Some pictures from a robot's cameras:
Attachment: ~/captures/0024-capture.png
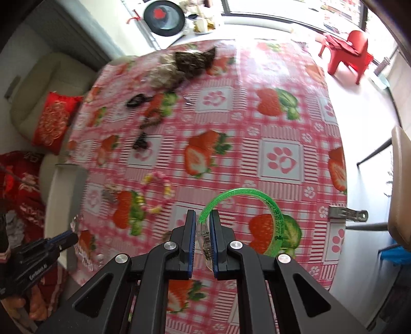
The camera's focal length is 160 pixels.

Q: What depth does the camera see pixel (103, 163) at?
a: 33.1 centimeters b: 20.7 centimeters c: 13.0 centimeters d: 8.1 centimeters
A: a
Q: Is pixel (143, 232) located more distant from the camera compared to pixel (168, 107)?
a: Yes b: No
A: b
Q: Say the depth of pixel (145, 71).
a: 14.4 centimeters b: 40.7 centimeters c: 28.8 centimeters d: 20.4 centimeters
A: b
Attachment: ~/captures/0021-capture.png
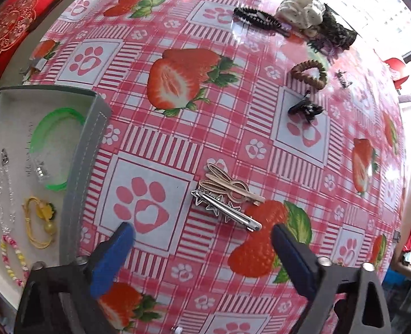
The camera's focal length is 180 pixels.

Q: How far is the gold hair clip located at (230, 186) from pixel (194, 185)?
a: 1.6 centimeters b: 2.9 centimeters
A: b
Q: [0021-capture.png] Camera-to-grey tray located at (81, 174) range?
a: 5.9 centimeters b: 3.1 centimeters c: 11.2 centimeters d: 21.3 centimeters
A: c
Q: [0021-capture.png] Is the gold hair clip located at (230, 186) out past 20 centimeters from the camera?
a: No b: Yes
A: a
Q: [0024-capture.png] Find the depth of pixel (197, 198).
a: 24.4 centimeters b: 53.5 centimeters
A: a
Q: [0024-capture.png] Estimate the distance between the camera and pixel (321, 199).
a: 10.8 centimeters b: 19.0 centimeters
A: b
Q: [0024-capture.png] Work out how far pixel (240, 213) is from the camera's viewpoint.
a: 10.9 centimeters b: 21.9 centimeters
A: b
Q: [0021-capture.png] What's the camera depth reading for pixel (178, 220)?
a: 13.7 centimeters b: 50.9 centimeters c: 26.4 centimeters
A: a
